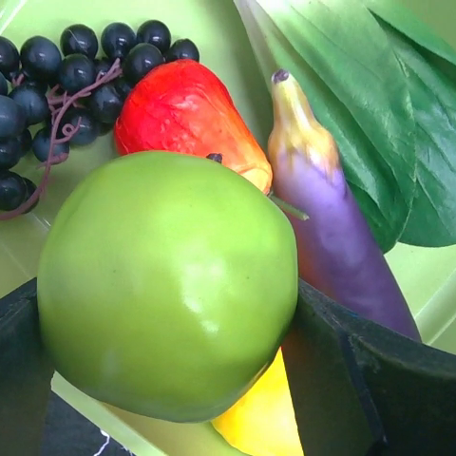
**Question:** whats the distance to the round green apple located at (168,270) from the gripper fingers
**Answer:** ~5.4 cm

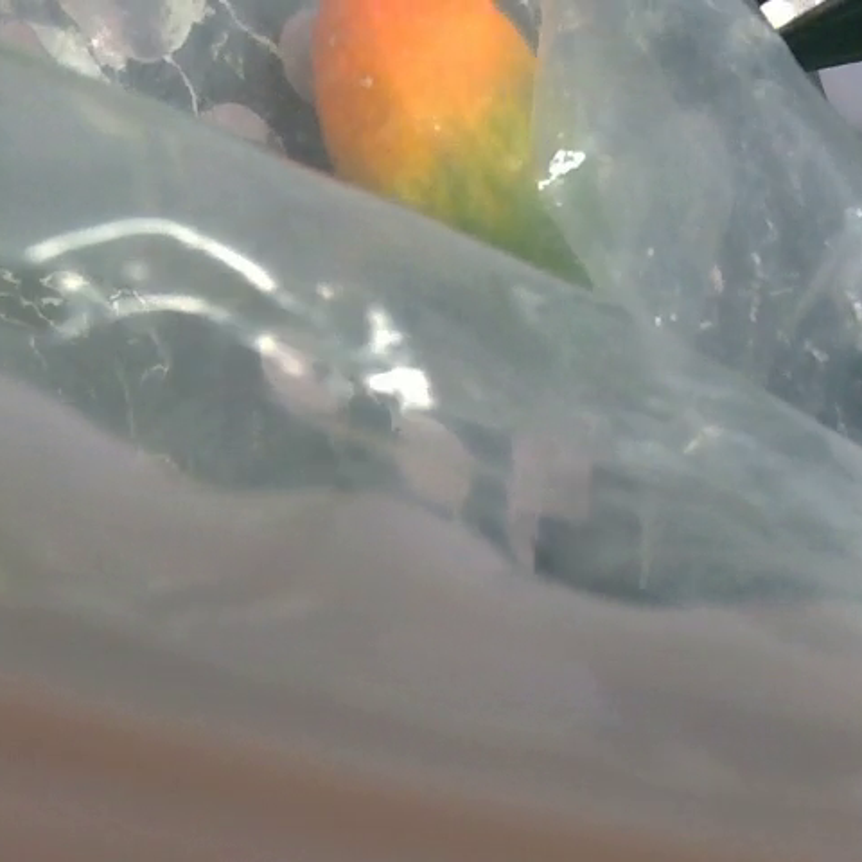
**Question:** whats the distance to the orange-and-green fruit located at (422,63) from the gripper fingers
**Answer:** ~11.9 cm

